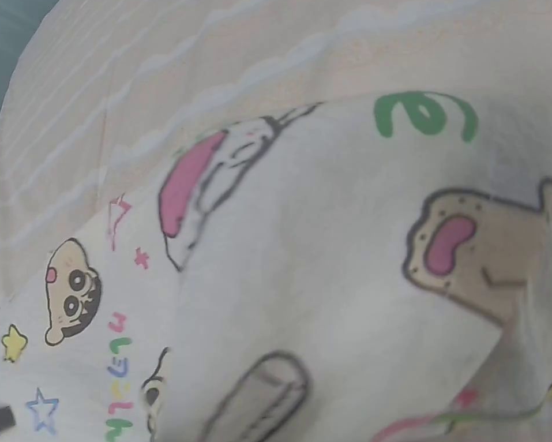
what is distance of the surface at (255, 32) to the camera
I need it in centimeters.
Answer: around 16.9 centimeters
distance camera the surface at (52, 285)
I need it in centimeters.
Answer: around 14.4 centimeters
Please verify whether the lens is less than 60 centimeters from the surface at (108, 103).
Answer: yes
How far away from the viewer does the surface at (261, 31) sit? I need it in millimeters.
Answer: around 167 millimeters
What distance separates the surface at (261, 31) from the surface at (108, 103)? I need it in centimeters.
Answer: around 15.3 centimeters
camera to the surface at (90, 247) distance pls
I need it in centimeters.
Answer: around 14.1 centimeters
